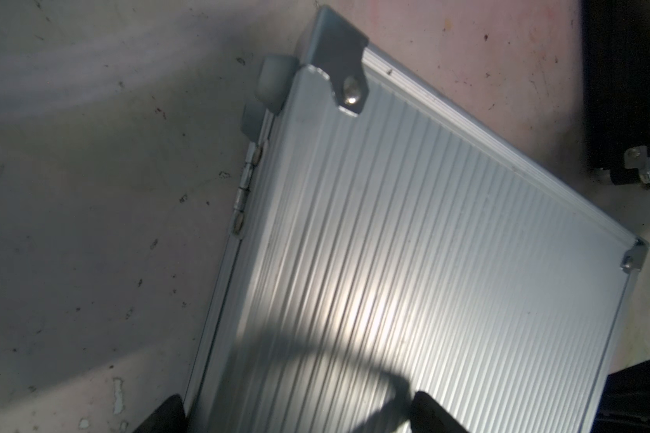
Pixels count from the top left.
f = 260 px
If the gripper moves 2.6 cm in the direction it points, is it still short of the silver case located at 416,261, or not? (Y/N)

N.

How far is the silver case located at 416,261 displaced sideways from the gripper fingers? (in cm) Just the number. Positive means left.

-4.1

